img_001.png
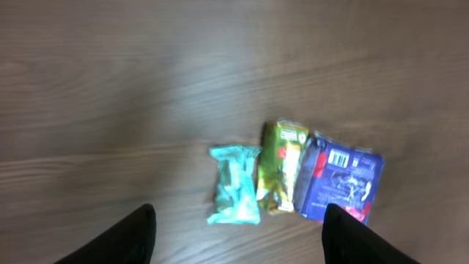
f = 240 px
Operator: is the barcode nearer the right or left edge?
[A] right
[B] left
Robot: A
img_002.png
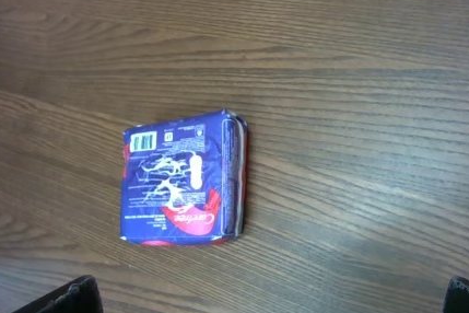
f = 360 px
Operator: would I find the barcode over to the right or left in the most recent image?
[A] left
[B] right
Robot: A
